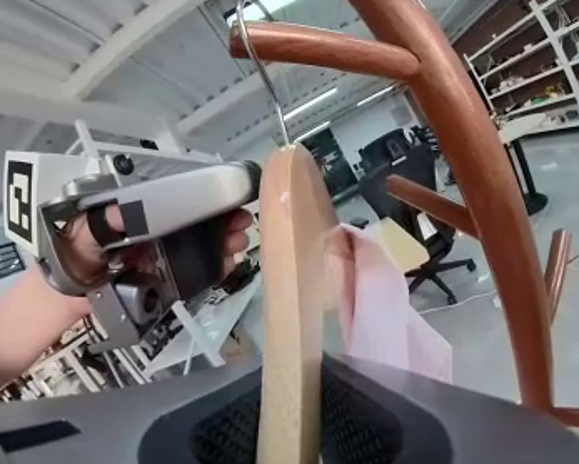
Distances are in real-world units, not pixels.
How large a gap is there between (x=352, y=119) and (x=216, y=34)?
398.9 cm

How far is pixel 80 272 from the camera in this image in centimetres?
13.9

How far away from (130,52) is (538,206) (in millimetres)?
3723

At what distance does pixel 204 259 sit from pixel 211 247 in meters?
0.011

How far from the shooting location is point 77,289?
13.8 cm

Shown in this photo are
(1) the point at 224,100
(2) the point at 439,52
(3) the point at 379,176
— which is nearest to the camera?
(2) the point at 439,52

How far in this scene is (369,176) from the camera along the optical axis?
54.90 inches

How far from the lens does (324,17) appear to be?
2.640 m

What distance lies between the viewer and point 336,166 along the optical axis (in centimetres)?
567.3

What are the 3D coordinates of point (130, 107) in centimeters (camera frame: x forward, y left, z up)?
(247.4, 182.5, 140.3)

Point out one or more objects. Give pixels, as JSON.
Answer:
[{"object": "pink garment", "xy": [381, 291]}, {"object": "hanger", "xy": [286, 341]}, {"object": "peg", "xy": [321, 49]}, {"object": "wire hook", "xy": [261, 67]}]

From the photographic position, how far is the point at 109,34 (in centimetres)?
143.6

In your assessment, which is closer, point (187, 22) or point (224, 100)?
point (187, 22)

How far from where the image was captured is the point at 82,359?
2.540m

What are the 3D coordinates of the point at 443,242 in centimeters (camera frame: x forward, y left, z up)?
(149.5, -100.5, -7.5)

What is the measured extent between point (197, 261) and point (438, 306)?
183.1cm

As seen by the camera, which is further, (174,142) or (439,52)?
(174,142)

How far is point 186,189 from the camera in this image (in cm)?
12.3
